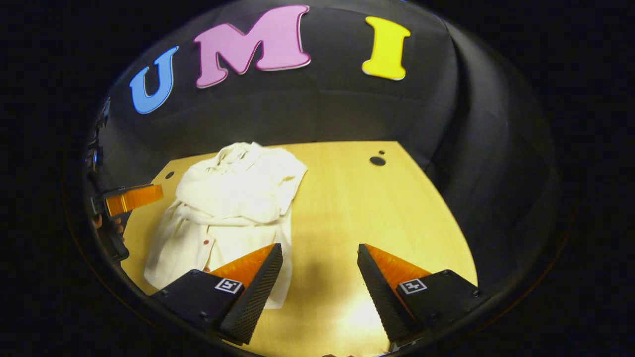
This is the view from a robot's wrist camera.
From the camera, how far is the counter at pixel (357, 198)?
Options: 55.6cm | 24.0cm | 36.6cm
=> 36.6cm
From the camera, how far is point (257, 184)?
Options: 20.3cm | 35.4cm
=> 35.4cm
From the camera, how far is point (272, 159)?
Options: 24.4cm | 46.3cm
=> 46.3cm
From the camera, how far is point (350, 147)?
Options: 56.3cm | 85.4cm
=> 56.3cm
From the camera, how far is point (335, 89)?
Options: 81.1cm | 41.3cm | 159.5cm
=> 41.3cm
From the camera, how far is point (195, 199)?
Options: 30.9cm | 63.4cm
=> 30.9cm
